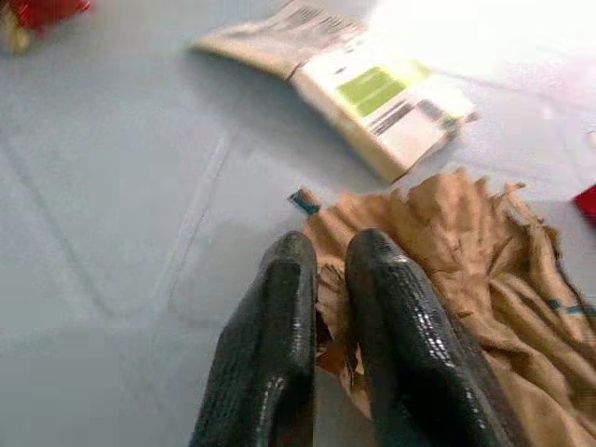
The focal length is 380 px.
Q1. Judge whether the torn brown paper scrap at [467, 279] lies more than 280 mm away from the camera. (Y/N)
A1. N

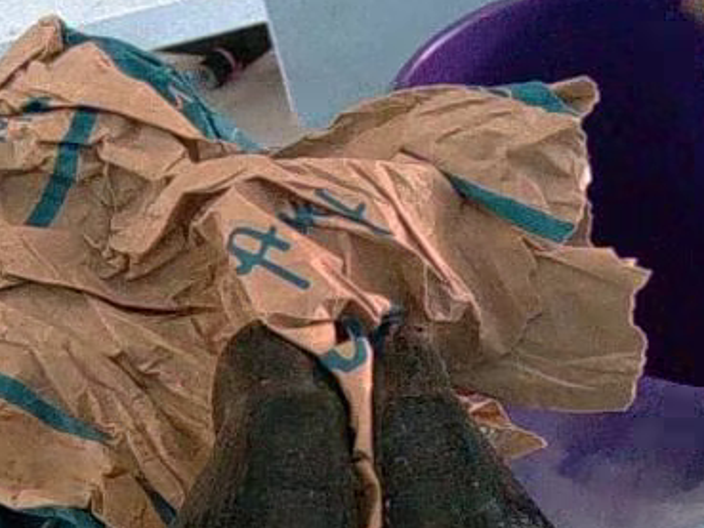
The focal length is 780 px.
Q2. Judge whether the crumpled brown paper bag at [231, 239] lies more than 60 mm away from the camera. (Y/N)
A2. Y

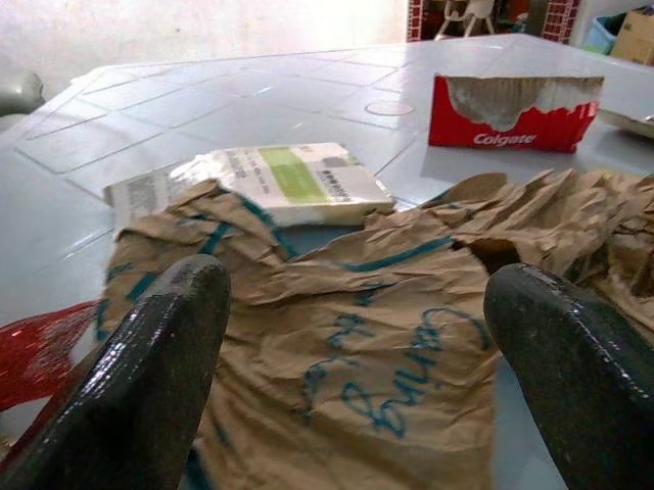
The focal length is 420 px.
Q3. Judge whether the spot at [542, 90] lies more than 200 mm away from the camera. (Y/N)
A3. Y

